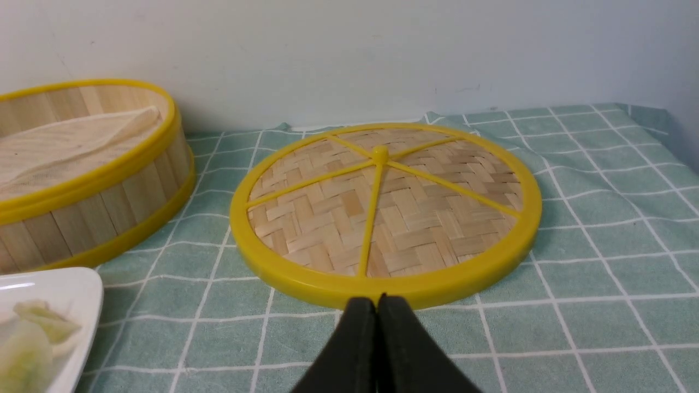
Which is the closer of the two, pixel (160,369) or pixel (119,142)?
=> Pixel (160,369).
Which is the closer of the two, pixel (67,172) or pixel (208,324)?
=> Pixel (208,324).
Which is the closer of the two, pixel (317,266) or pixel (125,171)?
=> Pixel (317,266).
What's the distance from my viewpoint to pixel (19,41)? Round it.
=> Approximately 20 inches.
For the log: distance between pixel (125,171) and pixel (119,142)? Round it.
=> Approximately 5 inches.
